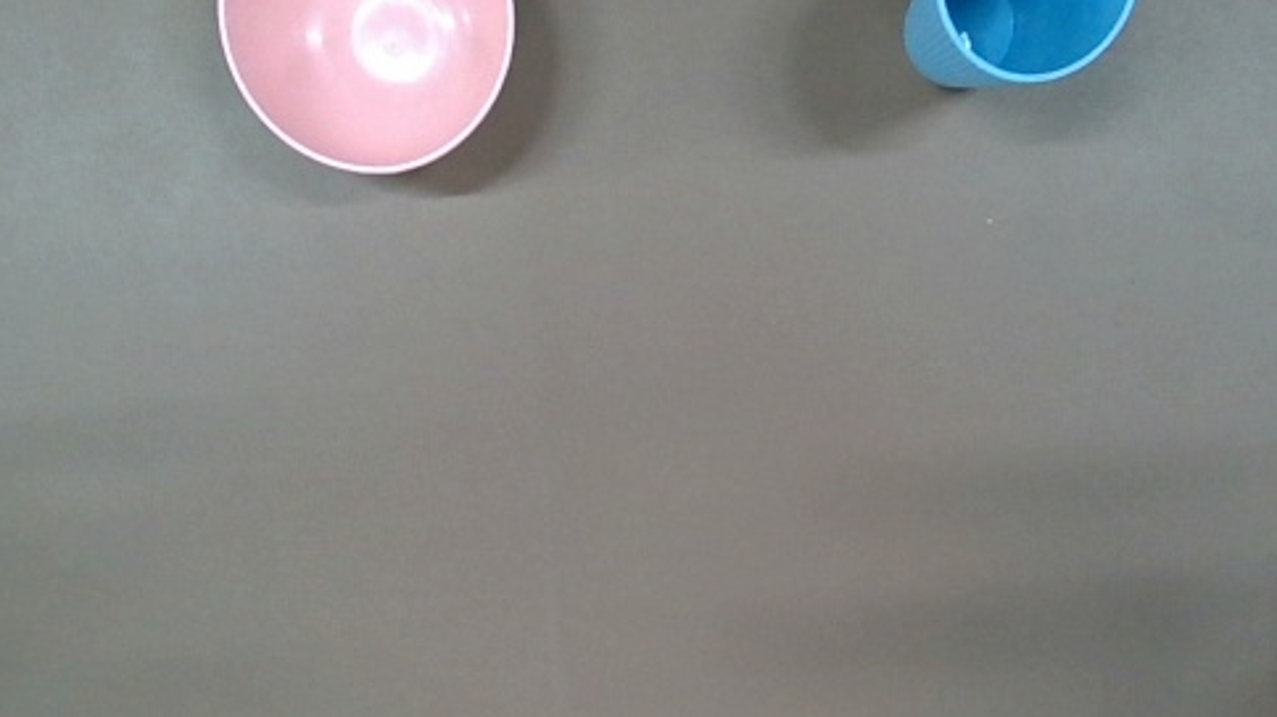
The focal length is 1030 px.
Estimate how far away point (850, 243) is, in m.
0.54
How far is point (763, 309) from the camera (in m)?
0.55
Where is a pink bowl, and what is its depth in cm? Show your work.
Location: (368, 17)
Endpoints: (220, 17), (513, 17)
Size in the image = 513 − 220 = 293 px
Real size ≈ 13.6 cm
Depth = focal length × real size ÷ size in the image = 1030 × 13.6 ÷ 293 = 47.8 cm
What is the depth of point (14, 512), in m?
0.58
